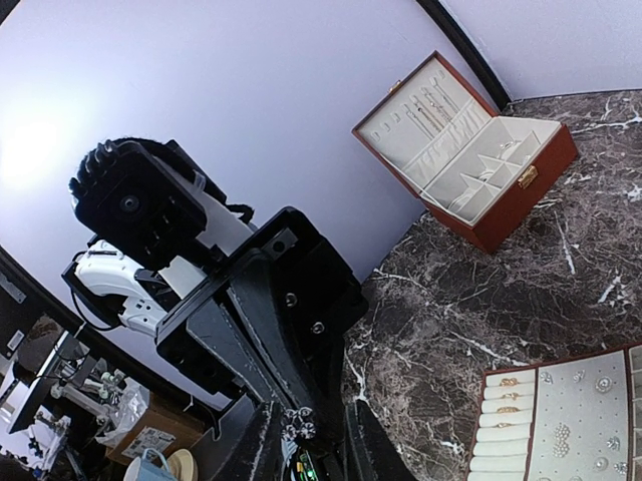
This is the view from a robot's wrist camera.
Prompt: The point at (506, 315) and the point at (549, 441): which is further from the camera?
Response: point at (506, 315)

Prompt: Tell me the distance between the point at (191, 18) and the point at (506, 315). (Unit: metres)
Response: 0.699

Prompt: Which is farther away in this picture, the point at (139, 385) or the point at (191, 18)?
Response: point at (139, 385)

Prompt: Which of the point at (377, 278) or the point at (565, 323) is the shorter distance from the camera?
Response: point at (565, 323)

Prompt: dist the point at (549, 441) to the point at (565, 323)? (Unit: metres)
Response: 0.136

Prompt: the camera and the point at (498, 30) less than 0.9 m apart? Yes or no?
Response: yes

